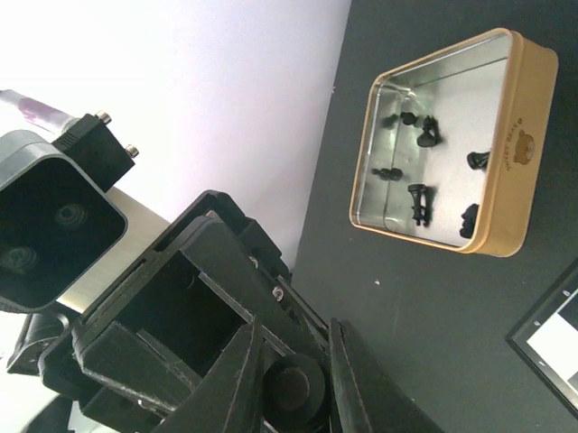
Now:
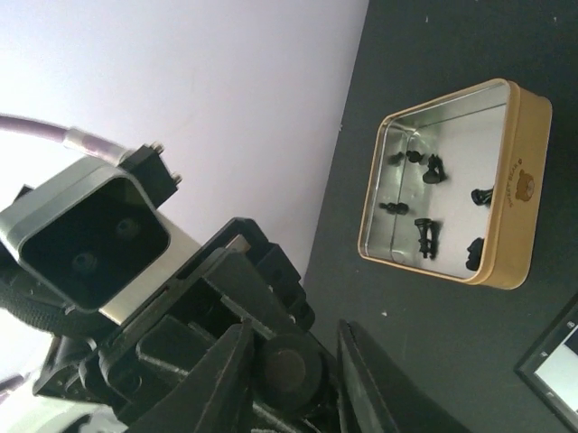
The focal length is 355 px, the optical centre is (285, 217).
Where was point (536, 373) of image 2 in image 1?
[528, 342]
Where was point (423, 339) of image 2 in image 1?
[415, 308]
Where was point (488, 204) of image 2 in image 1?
[484, 168]
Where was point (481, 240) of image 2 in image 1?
[476, 206]
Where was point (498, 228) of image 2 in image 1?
[494, 193]
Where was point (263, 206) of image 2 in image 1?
[254, 174]
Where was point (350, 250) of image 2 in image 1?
[342, 218]
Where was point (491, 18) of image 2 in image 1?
out of view
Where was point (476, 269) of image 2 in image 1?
[470, 236]
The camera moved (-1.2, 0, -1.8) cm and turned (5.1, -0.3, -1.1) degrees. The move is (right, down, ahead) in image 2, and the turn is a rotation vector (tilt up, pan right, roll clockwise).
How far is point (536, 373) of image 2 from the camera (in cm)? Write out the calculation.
Match in image 1: (528, 342)
Lens distortion: small
Without the rotation = (528, 342) rotated by (-5.1, 0.3, 1.1) degrees = (537, 384)
Disparity in y = 384 - 373 = 11 px
Pixels from centre = 384 - 217 = 167 px
Depth = (focal length * move down - pixels from centre * move ahead) / disparity = (355 * 0 - 167 * (-1.8)) / 11 = (0 - (-300.6)) / 11 = 300.6 / 11 = 27.3 cm
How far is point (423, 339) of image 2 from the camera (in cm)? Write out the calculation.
Match in image 1: (415, 308)
Lens distortion: small
Without the rotation = (415, 308) rotated by (-5.1, 0.3, 1.1) degrees = (419, 345)
Disparity in y = 345 - 339 = 6 px, too small to triangulate
Depth by eye: about 39.8 cm
